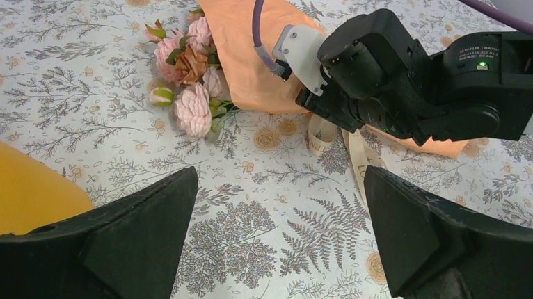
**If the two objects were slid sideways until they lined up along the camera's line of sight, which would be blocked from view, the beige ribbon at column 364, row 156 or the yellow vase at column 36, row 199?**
the beige ribbon

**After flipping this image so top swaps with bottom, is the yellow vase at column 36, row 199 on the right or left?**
left

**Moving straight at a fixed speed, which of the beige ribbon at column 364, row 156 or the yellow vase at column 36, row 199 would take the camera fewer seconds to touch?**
the yellow vase

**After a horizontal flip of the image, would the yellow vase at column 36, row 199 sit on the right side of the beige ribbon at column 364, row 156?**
yes

